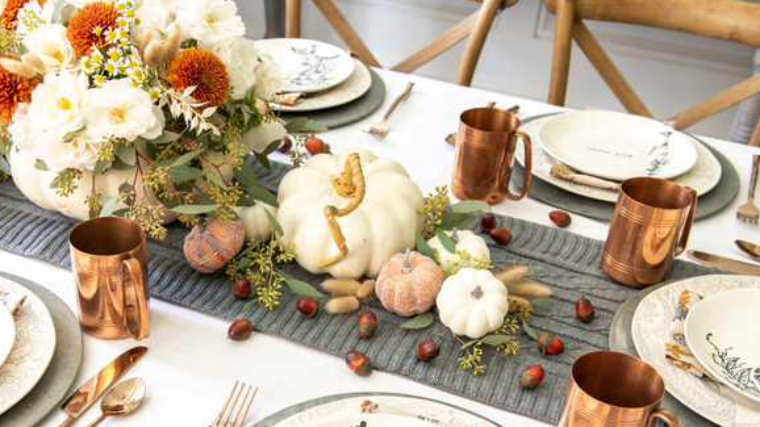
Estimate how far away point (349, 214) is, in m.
0.969
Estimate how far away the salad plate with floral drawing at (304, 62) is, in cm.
148.1
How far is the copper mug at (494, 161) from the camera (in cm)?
112.8
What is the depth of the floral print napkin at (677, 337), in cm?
86.8
